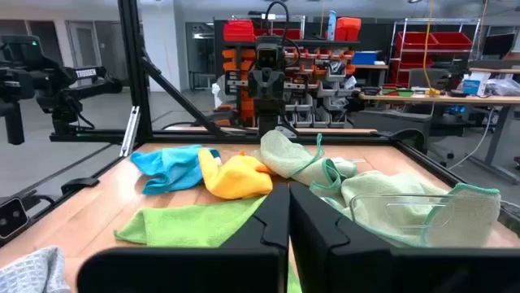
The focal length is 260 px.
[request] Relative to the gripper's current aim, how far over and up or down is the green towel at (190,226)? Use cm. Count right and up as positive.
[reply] -11.4, -18.6
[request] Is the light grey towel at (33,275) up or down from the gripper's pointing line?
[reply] down
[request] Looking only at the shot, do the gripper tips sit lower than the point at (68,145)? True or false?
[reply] true
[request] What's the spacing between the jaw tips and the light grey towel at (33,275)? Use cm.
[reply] 30.9
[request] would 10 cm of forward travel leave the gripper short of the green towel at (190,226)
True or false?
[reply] true
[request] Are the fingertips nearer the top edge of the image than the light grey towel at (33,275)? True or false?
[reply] true
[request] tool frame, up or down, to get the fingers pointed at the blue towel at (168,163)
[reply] down
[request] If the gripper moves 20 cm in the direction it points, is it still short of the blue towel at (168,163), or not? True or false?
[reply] true
